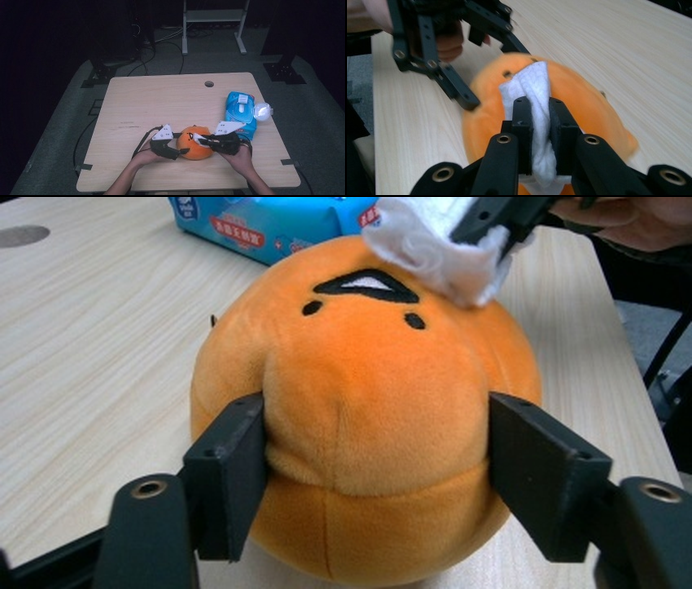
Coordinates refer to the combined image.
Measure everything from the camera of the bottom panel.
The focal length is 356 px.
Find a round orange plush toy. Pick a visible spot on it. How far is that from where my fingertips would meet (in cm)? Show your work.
Where the fingertips would meet: pixel (376, 417), depth ≈ 11.4 cm
Round orange plush toy: pixel (368, 435), depth ≈ 7.4 cm
Ahead = object depth − fingertip depth = 7.4 − 11.4 = -4.0 cm
Right of the fingertips ≈ -0.5 cm
Down from the fingertips ≈ 0.1 cm
Straight-line distance = √(ahead² + right² + down²) = √((-4.0)² + (-0.5)² + 0.1²) = 4.0 cm
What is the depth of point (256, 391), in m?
0.089
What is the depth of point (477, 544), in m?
0.089
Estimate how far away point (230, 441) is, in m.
0.067
